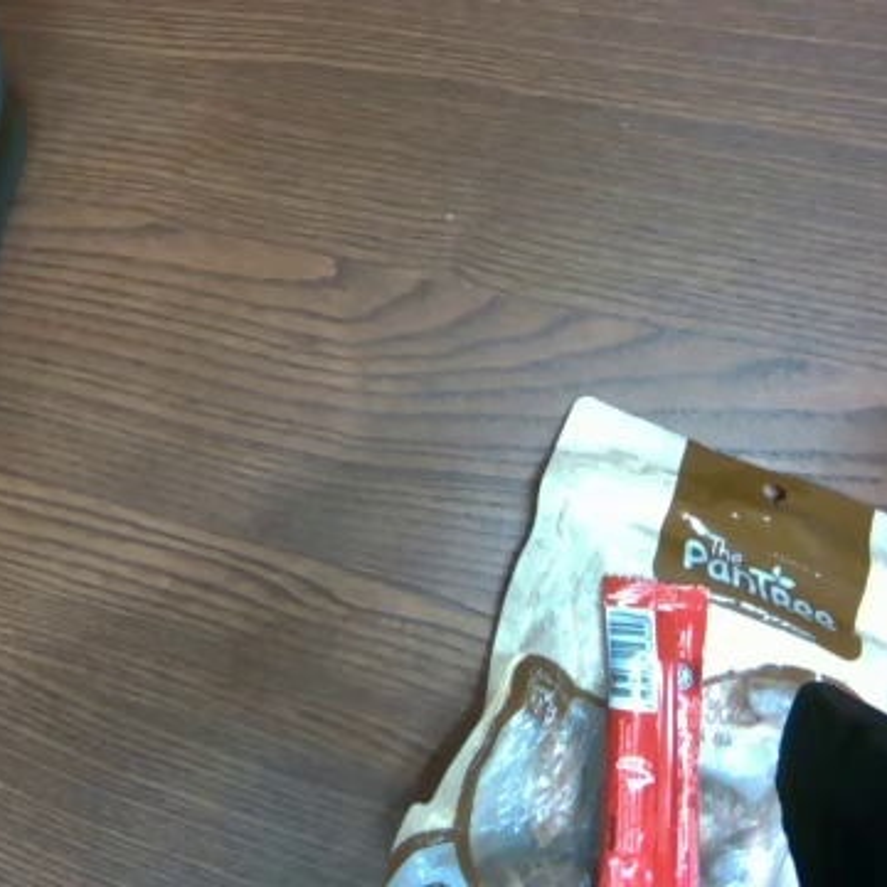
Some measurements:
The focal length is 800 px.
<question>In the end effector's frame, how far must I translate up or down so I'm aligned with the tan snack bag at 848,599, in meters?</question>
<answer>0.094 m down</answer>
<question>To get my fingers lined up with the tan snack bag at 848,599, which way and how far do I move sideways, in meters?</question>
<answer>0.171 m to the right</answer>
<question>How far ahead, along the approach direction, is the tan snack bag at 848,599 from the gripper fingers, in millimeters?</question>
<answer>150 mm</answer>
